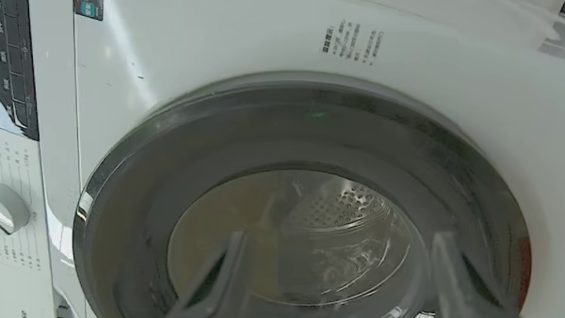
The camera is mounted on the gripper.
Please report the distance between the lens and the door at (300, 120).
Answer:
39.8 cm
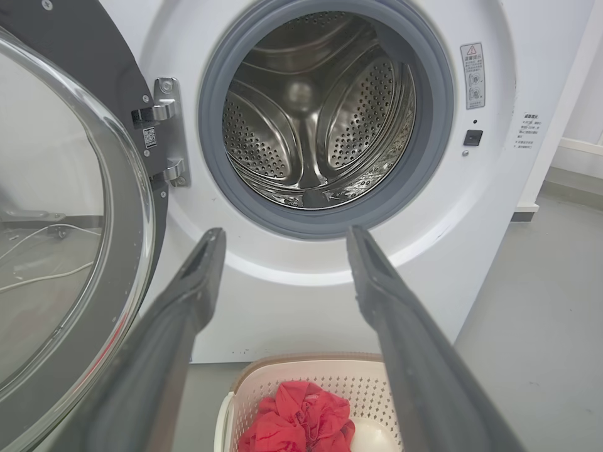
Please report the distance between the lens and the warning-triangle label at (473, 76).
Answer:
39.2 cm
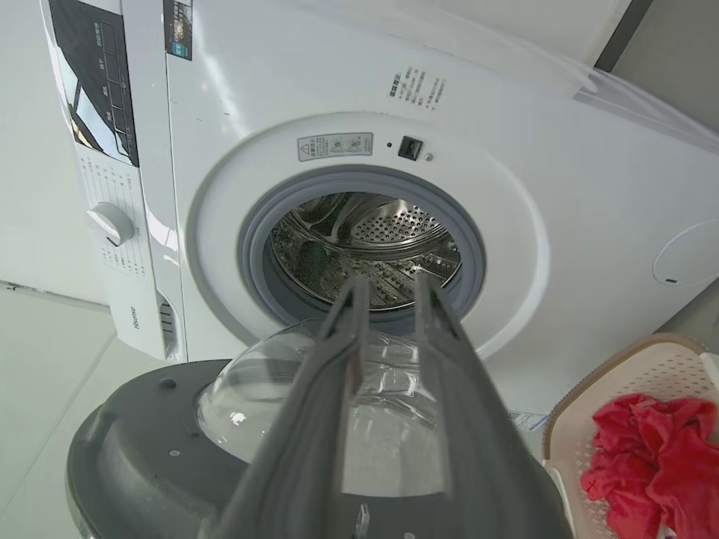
Please report the distance between the lens and the spot at pixel (511, 201).
Answer:
42.4 cm
